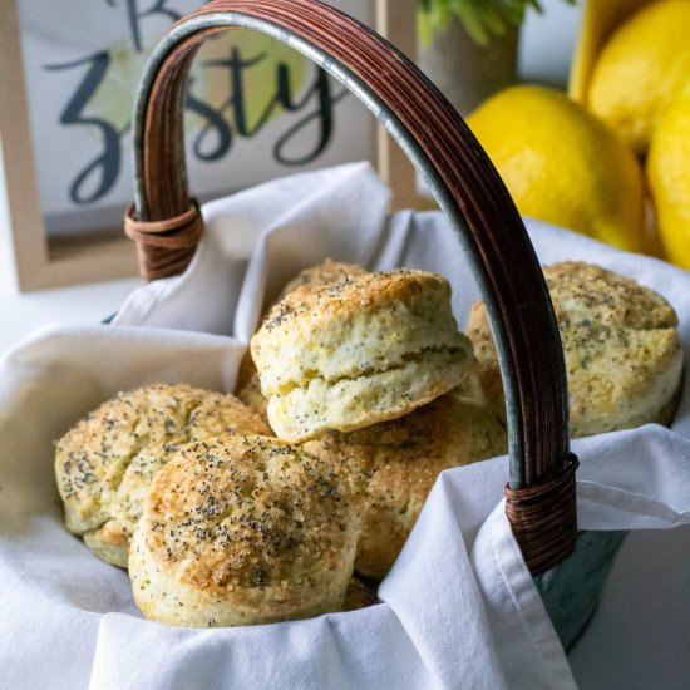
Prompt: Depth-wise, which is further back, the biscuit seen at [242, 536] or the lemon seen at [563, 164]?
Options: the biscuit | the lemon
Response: the lemon

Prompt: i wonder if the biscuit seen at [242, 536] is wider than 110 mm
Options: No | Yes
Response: No

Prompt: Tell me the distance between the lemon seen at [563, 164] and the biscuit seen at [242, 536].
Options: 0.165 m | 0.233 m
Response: 0.233 m

